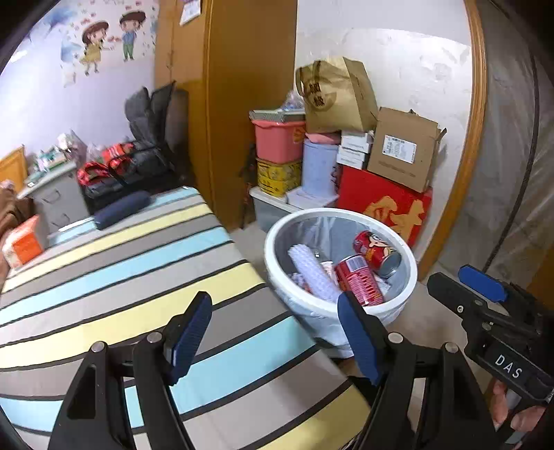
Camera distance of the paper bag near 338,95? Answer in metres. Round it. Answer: about 0.62 m
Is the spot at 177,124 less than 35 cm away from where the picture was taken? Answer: no
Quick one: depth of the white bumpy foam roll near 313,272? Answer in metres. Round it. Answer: about 0.27 m
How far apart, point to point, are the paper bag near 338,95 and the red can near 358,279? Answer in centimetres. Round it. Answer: about 68 cm
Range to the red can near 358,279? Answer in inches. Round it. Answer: about 10 in
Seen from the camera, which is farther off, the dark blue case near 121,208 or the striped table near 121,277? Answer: the dark blue case
